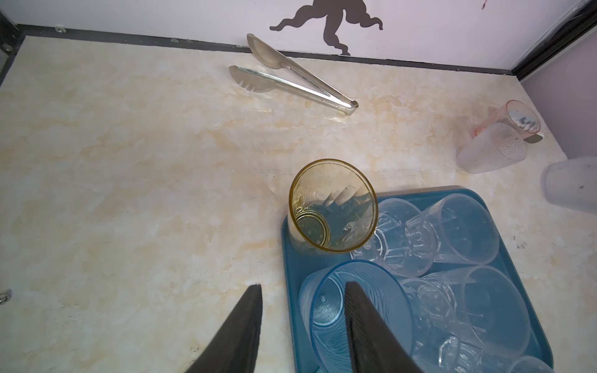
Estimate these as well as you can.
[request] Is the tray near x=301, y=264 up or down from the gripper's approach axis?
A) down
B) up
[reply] A
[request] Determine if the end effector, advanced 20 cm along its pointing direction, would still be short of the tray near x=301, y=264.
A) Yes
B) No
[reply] B
